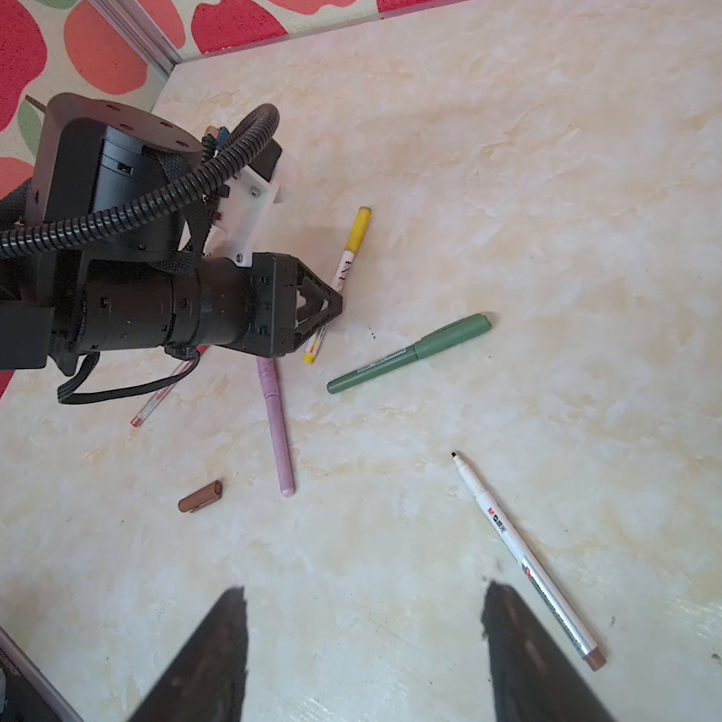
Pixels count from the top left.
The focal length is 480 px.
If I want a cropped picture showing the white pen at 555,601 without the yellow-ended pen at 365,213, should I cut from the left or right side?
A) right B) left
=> B
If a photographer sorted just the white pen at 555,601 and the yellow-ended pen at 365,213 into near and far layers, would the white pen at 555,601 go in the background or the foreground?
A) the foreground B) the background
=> A
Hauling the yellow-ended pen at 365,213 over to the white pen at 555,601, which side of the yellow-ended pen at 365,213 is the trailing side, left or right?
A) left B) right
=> A
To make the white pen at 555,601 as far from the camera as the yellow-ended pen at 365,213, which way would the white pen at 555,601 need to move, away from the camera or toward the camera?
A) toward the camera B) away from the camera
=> B
